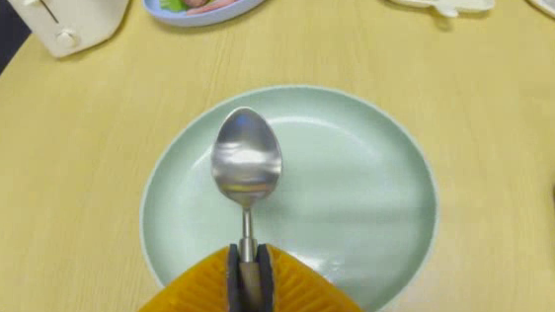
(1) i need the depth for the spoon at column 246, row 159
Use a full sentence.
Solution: The spoon at column 246, row 159 sits 16.4 cm from the camera.
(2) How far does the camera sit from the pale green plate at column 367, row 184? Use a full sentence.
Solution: The picture puts the pale green plate at column 367, row 184 at a depth of 22.2 cm.
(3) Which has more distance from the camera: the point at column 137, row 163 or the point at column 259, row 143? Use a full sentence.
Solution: Comparing the point at column 259, row 143 with the point at column 137, row 163, the object at greater depth is the point at column 137, row 163.
